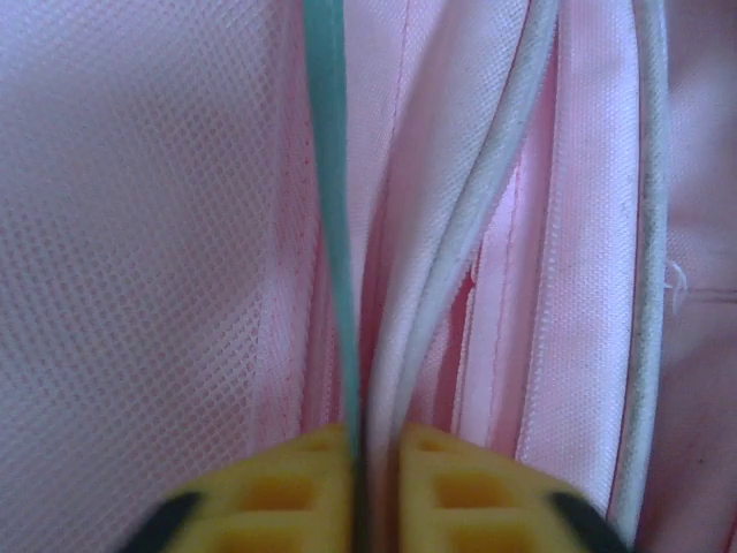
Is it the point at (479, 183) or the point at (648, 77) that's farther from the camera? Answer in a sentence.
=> Given the point at (479, 183) and the point at (648, 77), the farther one from the lens is the point at (648, 77).
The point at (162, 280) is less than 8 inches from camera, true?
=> yes
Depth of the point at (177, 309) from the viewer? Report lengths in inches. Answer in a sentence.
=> In camera coordinates, the point at (177, 309) has a depth of 3.8 inches.
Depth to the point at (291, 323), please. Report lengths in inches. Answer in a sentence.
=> The point at (291, 323) appears at a camera distance of 3.9 inches.
